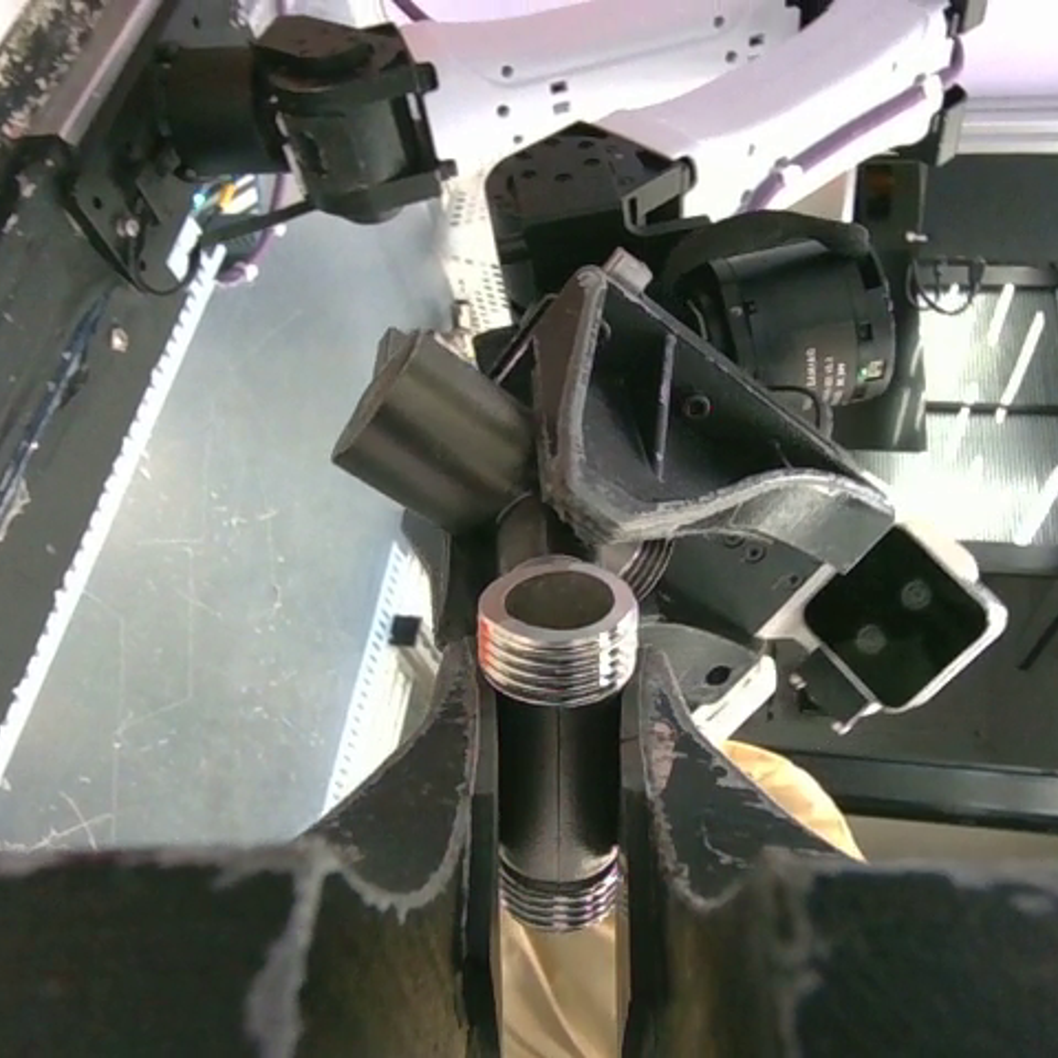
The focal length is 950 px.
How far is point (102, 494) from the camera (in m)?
0.467
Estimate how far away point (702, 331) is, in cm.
30.9
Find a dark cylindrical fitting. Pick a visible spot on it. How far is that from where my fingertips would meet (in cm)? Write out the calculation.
Where the fingertips would meet: pixel (566, 652), depth ≈ 14.9 cm
Dark cylindrical fitting: pixel (437, 435), depth ≈ 17.2 cm
Ahead = object depth − fingertip depth = 17.2 − 14.9 = 2.3 cm
Right of the fingertips ≈ -2.3 cm
Down from the fingertips ≈ -3.6 cm
Distance = √(ahead² + right² + down²) = √(2.3² + (-2.3)² + (-3.6)²) = 4.9 cm
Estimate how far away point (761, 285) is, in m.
0.302
